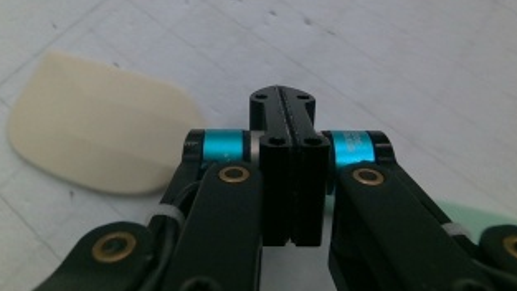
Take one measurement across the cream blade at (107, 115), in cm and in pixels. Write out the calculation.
True size ≈ 4.3 cm
Edge pixels: (87, 188), (121, 70)
Size in pixels = √((121 - 87)² + (188 - 70)²) = 123 px
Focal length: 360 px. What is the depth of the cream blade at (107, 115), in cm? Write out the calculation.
Depth = focal length × true size / size in pixels = 360 × 4.3 / 123 = 12.6 cm
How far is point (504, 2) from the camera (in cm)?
15.2
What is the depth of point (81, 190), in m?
0.11
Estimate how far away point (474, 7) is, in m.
0.15
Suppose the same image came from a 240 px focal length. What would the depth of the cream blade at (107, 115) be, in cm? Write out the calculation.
Depth = focal length × true size / size in pixels = 240 × 4.3 / 123 = 8.4 cm
